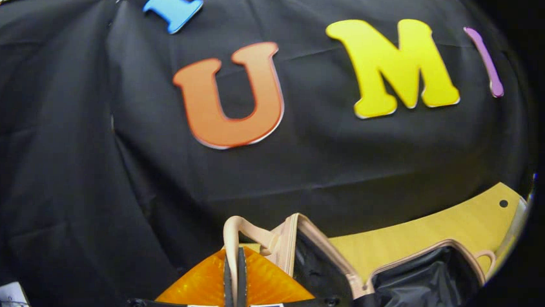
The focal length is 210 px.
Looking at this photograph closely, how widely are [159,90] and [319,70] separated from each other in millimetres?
475

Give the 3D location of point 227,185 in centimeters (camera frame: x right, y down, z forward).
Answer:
(-12.6, 10.2, 56.2)

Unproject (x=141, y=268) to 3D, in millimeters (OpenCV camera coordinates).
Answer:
(-395, 417, 449)

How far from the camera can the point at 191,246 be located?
1.947 ft

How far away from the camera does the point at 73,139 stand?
38.0 centimetres

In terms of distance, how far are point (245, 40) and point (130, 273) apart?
2.862ft

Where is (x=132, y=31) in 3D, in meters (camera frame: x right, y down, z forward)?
(-0.501, -0.547, 0.507)

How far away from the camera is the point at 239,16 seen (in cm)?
48.1

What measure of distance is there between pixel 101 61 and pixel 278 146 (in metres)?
0.74

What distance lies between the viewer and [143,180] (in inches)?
21.82

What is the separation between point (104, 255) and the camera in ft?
1.24

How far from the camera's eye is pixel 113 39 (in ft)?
1.65

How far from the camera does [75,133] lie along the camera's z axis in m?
0.39

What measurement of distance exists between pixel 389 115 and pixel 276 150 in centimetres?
33.3

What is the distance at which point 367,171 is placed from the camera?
1.701 ft

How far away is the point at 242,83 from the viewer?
0.52 meters

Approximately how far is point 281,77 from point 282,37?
14.6 cm

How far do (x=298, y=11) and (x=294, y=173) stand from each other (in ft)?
1.77
